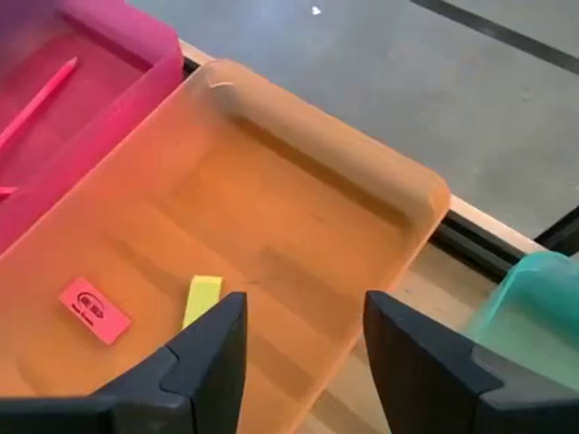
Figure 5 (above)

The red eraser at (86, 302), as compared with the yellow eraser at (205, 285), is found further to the left in the image.
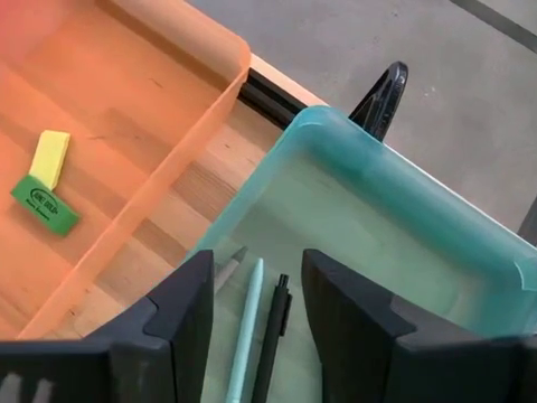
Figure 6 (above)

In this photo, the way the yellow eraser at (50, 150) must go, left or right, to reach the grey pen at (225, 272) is right.
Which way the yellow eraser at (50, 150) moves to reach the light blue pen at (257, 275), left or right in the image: right.
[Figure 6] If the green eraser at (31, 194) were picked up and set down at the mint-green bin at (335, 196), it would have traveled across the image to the right.
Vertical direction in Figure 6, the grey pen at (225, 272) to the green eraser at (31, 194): up.
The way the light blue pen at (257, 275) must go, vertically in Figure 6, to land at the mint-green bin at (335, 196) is up.
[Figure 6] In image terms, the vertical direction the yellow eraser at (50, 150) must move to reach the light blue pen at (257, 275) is down.
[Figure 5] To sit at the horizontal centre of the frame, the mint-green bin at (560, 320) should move left.
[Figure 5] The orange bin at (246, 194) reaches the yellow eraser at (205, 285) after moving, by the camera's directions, 3 centimetres to the left, 7 centimetres down and 4 centimetres back.
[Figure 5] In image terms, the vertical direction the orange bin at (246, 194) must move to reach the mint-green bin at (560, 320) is down.
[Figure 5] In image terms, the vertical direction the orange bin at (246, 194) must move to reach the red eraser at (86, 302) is down.
